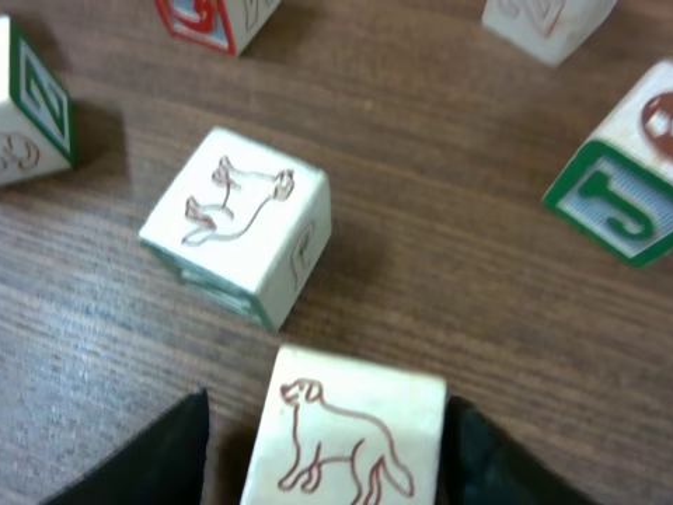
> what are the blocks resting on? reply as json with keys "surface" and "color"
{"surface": "wood-grain surface", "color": "brown"}
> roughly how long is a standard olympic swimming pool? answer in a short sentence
an olympic swimming pool is 50 meters long.
> The gripper tips — how far from the dog cube at x=345, y=428? Give it in cm. Tell me briefly.
1.8 cm in a straight line.
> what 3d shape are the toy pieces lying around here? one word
cube
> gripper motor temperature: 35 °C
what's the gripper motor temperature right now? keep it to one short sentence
the gripper motor is at 35 °c.
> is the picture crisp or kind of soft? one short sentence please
the picture is a bit soft and blurry.
